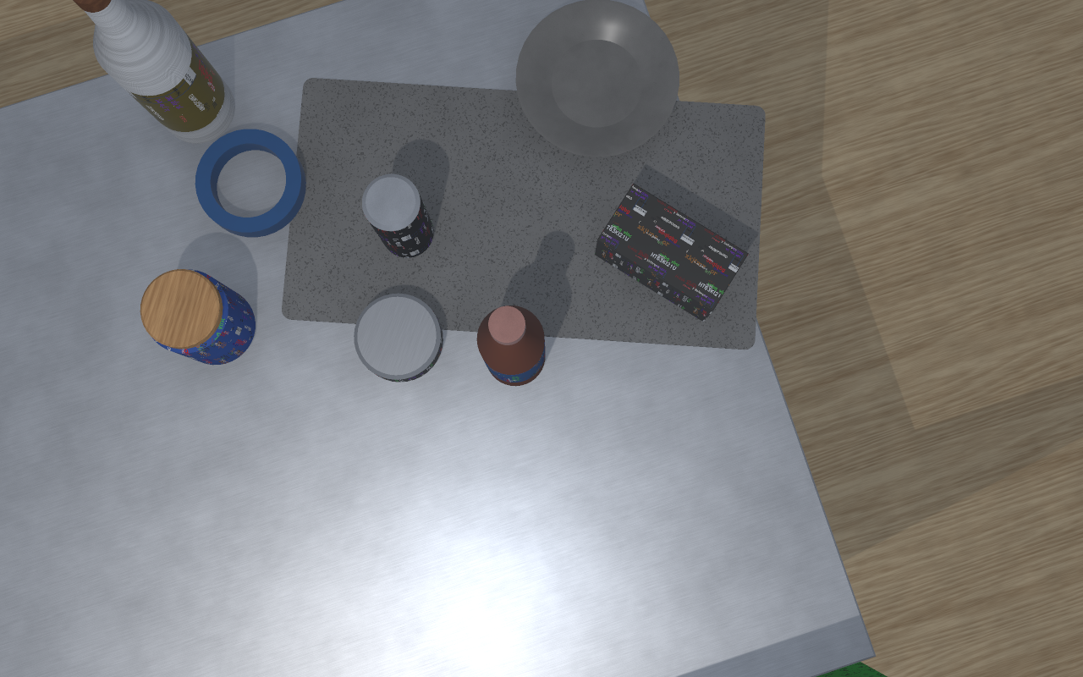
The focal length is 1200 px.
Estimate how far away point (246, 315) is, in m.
1.167
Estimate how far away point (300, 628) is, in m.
1.168
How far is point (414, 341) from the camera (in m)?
1.165
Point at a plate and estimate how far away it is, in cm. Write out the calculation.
Pixel: (597, 78)
Opposite edges: (516, 78), (678, 78)
Apparent size = 678 - 516 = 162 px
Actual size ~ 16.4 cm
Distance from the camera = focal length * actual size / apparent size = 1200 * 16.4 / 162 = 121.5 cm
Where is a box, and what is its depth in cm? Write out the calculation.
Pixel: (669, 252)
Opposite edges: (612, 217), (726, 288)
Apparent size = sqrt((726 - 612)**2 + (288 - 217)**2) = 134 px
Actual size ~ 12.7 cm
Distance from the camera = focal length * actual size / apparent size = 1200 * 12.7 / 134 = 113.7 cm
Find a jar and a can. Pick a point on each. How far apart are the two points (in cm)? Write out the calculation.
Jar: at (197, 316), depth ~ 107.8 cm
Can: at (398, 338), depth ~ 116.6 cm
Gap across the image ~ 17.2 cm
Depth gap = 116.6 - 107.8 = 8.8 cm
Distance = sqrt(gap across the image**2 + depth gap**2) = sqrt(17.2**2 + 8.8**2) = 19.3 cm
